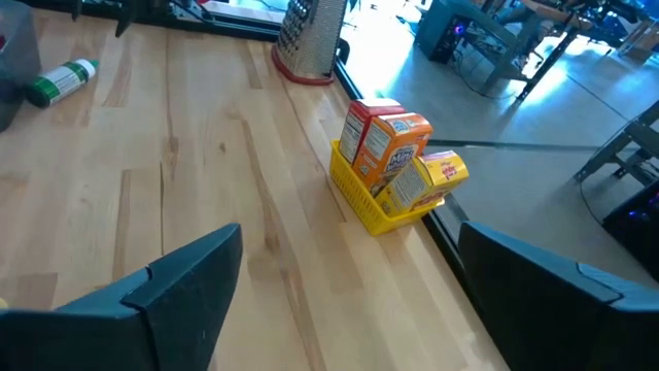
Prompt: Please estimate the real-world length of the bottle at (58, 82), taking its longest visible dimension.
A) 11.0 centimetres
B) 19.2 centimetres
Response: A) 11.0 centimetres

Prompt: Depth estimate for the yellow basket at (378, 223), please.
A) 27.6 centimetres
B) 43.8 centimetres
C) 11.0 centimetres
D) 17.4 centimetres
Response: B) 43.8 centimetres

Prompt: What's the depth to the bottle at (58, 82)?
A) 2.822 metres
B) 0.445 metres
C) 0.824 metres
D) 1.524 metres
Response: B) 0.445 metres

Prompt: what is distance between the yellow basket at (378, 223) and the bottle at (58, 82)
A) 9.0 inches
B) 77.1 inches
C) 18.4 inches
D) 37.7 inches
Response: C) 18.4 inches

